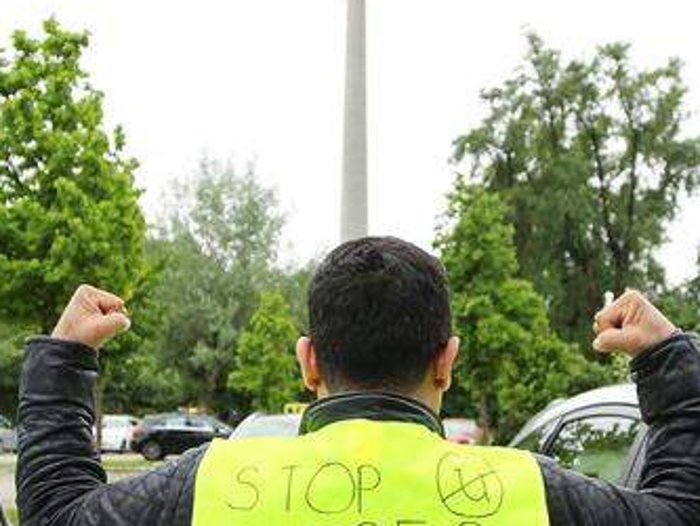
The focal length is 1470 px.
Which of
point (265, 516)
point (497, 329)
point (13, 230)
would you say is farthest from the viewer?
point (497, 329)

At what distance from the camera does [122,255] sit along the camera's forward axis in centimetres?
2116

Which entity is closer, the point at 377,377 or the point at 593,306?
the point at 377,377

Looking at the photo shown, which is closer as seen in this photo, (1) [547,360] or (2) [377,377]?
(2) [377,377]

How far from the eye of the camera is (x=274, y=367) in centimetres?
4709

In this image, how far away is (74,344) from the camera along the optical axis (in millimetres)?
2087

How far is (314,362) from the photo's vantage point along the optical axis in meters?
2.00

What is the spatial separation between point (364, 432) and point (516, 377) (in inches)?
1395

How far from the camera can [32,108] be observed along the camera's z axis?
68.6 feet

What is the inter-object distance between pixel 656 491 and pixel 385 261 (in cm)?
47

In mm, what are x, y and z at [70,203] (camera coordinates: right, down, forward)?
(-3872, -831, 20393)

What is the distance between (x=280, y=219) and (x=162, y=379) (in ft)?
26.1

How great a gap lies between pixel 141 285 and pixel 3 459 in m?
17.6

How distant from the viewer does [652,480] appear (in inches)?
77.2

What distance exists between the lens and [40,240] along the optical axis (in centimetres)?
2002

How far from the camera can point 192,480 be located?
1.89m

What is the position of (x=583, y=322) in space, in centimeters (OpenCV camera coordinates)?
(750, 193, 4704)

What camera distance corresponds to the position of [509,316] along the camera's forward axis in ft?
120

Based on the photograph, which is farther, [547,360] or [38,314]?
[547,360]

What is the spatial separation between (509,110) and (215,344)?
17050 millimetres

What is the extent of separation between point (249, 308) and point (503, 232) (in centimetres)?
2233

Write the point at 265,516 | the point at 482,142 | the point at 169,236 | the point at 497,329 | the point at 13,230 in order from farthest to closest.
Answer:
the point at 169,236, the point at 482,142, the point at 497,329, the point at 13,230, the point at 265,516

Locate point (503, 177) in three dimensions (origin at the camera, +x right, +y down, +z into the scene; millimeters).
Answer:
(4993, -2770, 47582)
